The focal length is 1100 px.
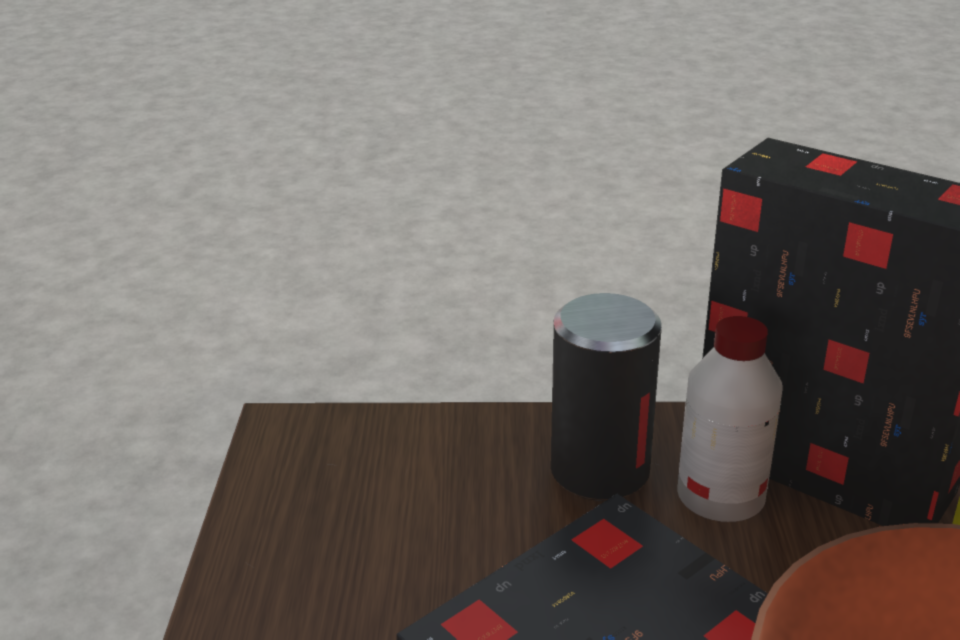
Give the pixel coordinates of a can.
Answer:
(604,394)

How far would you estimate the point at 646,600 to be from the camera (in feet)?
1.989

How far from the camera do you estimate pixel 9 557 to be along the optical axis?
1.882 meters

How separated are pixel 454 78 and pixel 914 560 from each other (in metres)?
3.592

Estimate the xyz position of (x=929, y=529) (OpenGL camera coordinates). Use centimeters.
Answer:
(21.2, -9.9, -51.7)

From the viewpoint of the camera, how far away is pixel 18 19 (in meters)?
4.723

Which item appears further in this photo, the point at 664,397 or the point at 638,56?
the point at 638,56

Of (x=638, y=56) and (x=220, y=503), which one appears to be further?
(x=638, y=56)

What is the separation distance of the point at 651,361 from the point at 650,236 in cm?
224.7

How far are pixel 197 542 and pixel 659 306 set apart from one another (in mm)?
1979

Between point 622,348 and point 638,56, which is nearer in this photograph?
point 622,348

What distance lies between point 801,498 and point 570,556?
6.81 inches

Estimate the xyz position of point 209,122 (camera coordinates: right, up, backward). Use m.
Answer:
(-0.896, 0.654, -3.633)

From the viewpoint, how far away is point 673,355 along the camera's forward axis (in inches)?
93.89

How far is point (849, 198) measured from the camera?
1.999 ft

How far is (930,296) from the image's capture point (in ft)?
1.971

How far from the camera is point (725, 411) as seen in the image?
2.132ft

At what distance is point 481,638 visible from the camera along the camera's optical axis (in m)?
0.585
